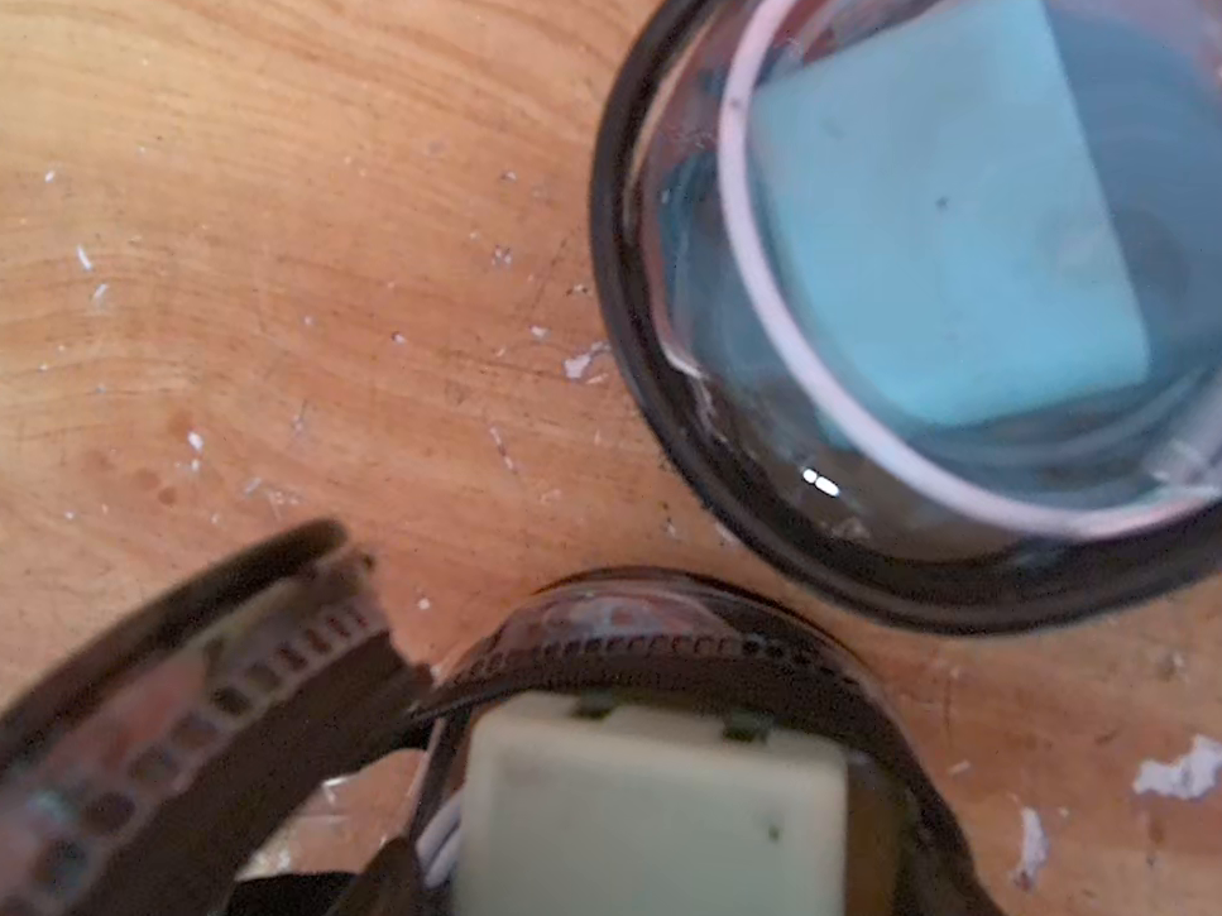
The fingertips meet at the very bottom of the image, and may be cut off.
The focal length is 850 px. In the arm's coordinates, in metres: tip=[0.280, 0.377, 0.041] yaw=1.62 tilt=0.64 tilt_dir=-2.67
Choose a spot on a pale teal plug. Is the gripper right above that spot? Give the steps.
Pale teal plug: pixel (646, 907)
Where the gripper would land: (671, 881)
Offset right in the picture ≈ 0.002 m
Offset up in the picture ≈ 0.004 m
Picture right, in the arm's axes = (cos(yaw), sin(yaw)) = (cos(1.62), sin(1.62)) = (-0.049, 0.999)
Picture up, in the arm's axes = (-sin(yaw), cos(yaw)) = (-0.999, -0.049)
Move = offset right × picture right + offset up × picture up = 0.002 × (-0.049, 0.999) + 0.004 × (-0.999, -0.049) = (-0.004, 0.002) m
Goal = tip + move = (0.280, 0.377) + (-0.004, 0.002) = (0.276, 0.379) m
Length of the move = √((-0.004)² + 0.002²) = 0.004 m
Lined up (within 0.02 m)? 0.004 < 0.02, so yes
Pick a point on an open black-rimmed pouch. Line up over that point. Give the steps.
Open black-rimmed pouch: pixel (137, 811)
Where the gripper would land: (671, 881)
Offset right in the picture ≈ -0.027 m
Offset up in the picture ≈ 0.018 m
Picture right, in the arm's axes = (cos(yaw), sin(yaw)) = (cos(1.62), sin(1.62)) = (-0.049, 0.999)
Picture up, in the arm's axes = (-sin(yaw), cos(yaw)) = (-0.999, -0.049)
Move = offset right × picture right + offset up × picture up = -0.027 × (-0.049, 0.999) + 0.018 × (-0.999, -0.049) = (-0.017, -0.028) m
Goal = tip + move = (0.280, 0.377) + (-0.017, -0.028) = (0.263, 0.349) m
Length of the move = √((-0.017)² + (-0.028)²) = 0.033 m
Lined up already (within 0.02 m)? 0.033 ≥ 0.02, so no
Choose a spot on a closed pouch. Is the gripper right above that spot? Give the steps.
Closed pouch: pixel (1188, 119)
Where the gripper would land: (671, 881)
Offset right in the picture ≈ 0.053 m
Offset up in the picture ≈ 0.073 m
Picture right, in the arm's axes = (cos(yaw), sin(yaw)) = (cos(1.62), sin(1.62)) = (-0.049, 0.999)
Picture up, in the arm's axes = (-sin(yaw), cos(yaw)) = (-0.999, -0.049)
Move = offset right × picture right + offset up × picture up = 0.053 × (-0.049, 0.999) + 0.073 × (-0.999, -0.049) = (-0.076, 0.049) m
Goal = tip + move = (0.280, 0.377) + (-0.076, 0.049) = (0.204, 0.426) m
Length of the move = √((-0.076)² + 0.049²) = 0.090 m
Lined up (within 0.02 m)? 0.090 ≥ 0.02, so no
